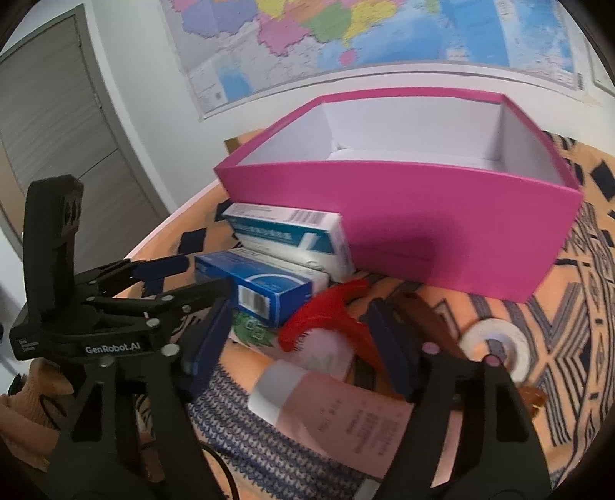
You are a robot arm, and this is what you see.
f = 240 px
Need depth of the spot at pixel <163, 90> from the camera. (Unit: cm) Round it. Say it as you would aloud. Sixty-three centimetres.
Which of these is closer to the viewer: the spot at pixel <215, 349> or the spot at pixel <275, 158>? The spot at pixel <215, 349>.
What is the true 3D distance from the spot at pixel <275, 158> to the spot at pixel <215, 349>? (Unit: cm) Round it. Say it as you would aloud. Twenty-four centimetres.
What's the difference between how far the spot at pixel <283, 82> is and how far the spot at pixel <263, 326> is from the camera? (Unit: cm) Round it. Say it as you would aloud. Twenty-five centimetres.
In this photo, does the spot at pixel <269, 85> lie less than 100 centimetres from the point the shot was taken from? Yes.
How far is the spot at pixel <221, 170> from me, looking through this camera? (Unit: cm) Round it. Say it as you would aloud. Twenty centimetres.
